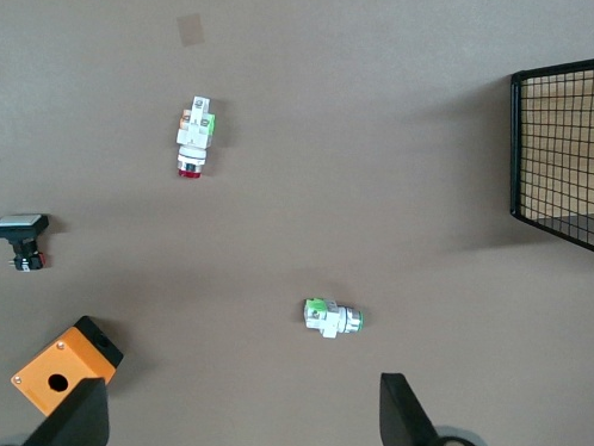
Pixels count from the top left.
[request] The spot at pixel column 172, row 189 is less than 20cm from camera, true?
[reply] no
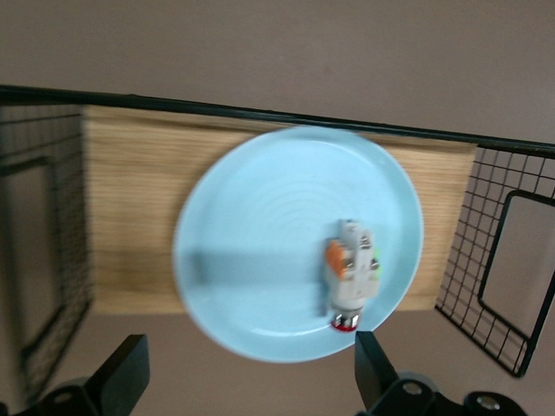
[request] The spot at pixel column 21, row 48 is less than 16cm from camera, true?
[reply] no
